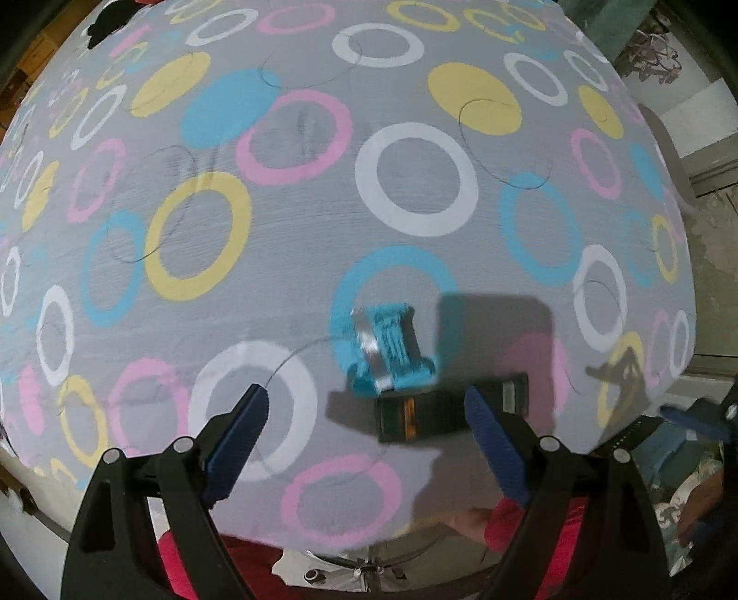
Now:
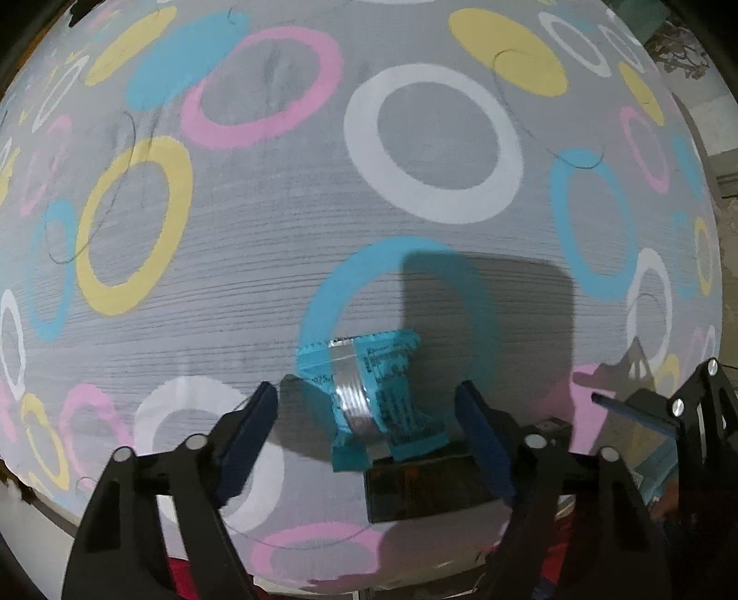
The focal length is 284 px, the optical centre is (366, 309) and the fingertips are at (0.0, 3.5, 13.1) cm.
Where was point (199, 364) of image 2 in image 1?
[256, 332]
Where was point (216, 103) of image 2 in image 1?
[264, 150]
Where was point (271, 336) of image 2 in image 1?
[312, 310]
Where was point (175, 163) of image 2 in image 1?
[235, 193]
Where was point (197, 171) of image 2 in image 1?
[254, 200]
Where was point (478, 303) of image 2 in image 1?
[448, 287]
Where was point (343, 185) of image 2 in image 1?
[356, 213]
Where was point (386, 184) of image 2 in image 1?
[384, 212]
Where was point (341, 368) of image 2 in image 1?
[359, 326]
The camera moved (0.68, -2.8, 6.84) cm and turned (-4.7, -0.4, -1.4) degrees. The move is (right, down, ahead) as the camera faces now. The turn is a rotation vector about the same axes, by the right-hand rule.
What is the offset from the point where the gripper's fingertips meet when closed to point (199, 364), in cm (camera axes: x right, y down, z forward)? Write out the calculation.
In image 1: (256, 332)
Lens distortion: too large to triangulate
Depth ≈ 11.8 cm
Right of the camera ≈ -8.1 cm
Down from the camera ≈ 2.7 cm
From the fingertips = (right, down, depth) - fingertips = (-8.1, 2.7, 11.8) - (0.0, 3.5, 13.1) = (-8.1, -0.8, -1.3) cm
Is that point where the fingertips would close? no
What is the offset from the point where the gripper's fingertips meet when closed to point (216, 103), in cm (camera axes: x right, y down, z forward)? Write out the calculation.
In image 1: (264, 150)
Lens distortion: too large to triangulate
Depth ≈ 11.3 cm
Right of the camera ≈ -8.6 cm
Down from the camera ≈ -11.8 cm
From the fingertips = (right, down, depth) - fingertips = (-8.6, -11.8, 11.3) - (0.0, 3.5, 13.1) = (-8.6, -15.3, -1.8) cm
Is that point where the fingertips would close? no
